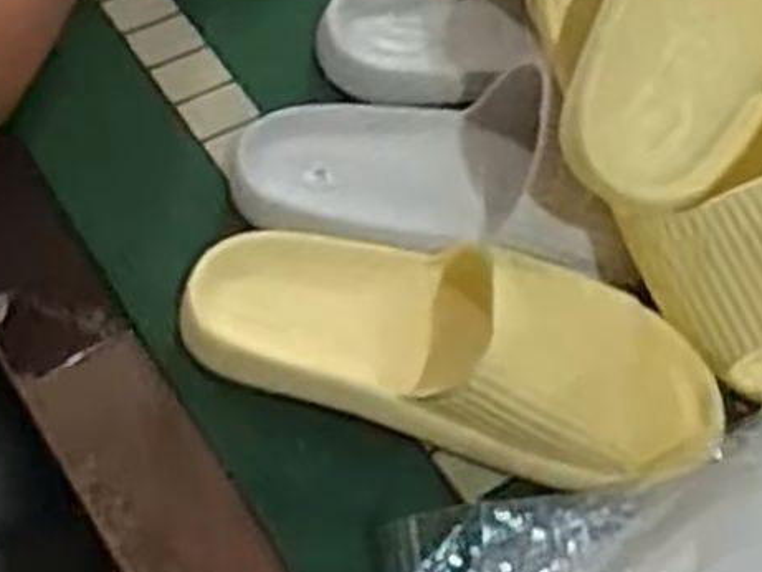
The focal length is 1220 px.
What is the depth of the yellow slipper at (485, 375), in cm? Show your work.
Edges: (194, 262), (721, 440)
Real size parallel to the image plane ≈ 25.6 cm
Size in the image = √((721 - 194)² + (440 - 262)²) = 556 px
Distance = focal length · real size / size in the image = 1220 · 25.6 / 556 = 56.2 cm
